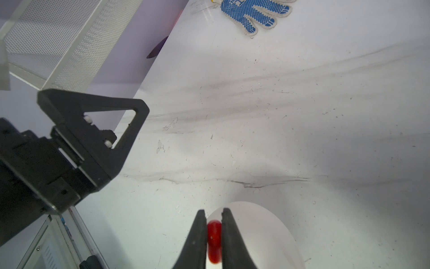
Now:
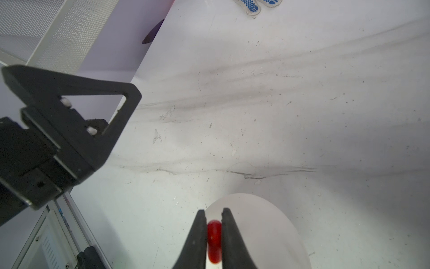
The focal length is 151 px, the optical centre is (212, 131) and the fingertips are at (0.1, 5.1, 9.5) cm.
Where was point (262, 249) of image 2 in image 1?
[261, 252]
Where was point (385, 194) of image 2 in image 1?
[374, 202]
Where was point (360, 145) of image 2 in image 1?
[349, 157]
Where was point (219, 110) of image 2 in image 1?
[220, 122]
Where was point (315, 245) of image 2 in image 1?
[311, 251]
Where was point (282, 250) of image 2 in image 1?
[278, 254]
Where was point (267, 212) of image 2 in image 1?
[265, 219]
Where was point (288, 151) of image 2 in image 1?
[284, 162]
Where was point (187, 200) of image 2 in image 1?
[189, 209]
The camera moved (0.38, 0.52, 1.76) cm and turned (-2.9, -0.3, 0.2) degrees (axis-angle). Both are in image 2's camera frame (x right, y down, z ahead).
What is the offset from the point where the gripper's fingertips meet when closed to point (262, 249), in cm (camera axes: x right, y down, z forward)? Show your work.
In image 1: (261, 252)
Lens distortion: small
Corrected for the turn = (261, 252) rotated by (2.9, 0.3, -0.2) degrees = (260, 240)
Parallax in y = 240 - 249 = -9 px, too small to triangulate
Estimated depth: about 11.4 cm
Right of the camera: about 3.8 cm
Down from the camera: about 8.3 cm
From the fingertips = (right, down, depth) - fingertips = (3.8, 8.3, 11.4) - (0.1, 5.1, 9.5) = (3.7, 3.2, 1.9) cm
Would the fingertips close on that exact spot? no
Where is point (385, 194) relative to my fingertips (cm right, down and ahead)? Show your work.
In image 1: (374, 202)
Lens distortion: small
Corrected for the turn = (374, 202) rotated by (2.9, 0.3, -0.2) degrees = (372, 193)
Parallax in x = 372 - 385 = -13 px
Pixels from centre = 372 - 212 = 160 px
Depth = (focal length * move right - pixels from centre * move ahead) / parallax = (151 * 0.38 - 160 * 1.76) / (-13) = (57.38 - 281.6) / (-13) = -224.22 / (-13) = 17.2 cm
Right of the camera: about 19.9 cm
Down from the camera: about 6.8 cm
From the fingertips = (right, down, depth) - fingertips = (19.9, 6.8, 17.2) - (0.1, 5.1, 9.5) = (19.8, 1.7, 7.7) cm
Would the fingertips close on that exact spot? no
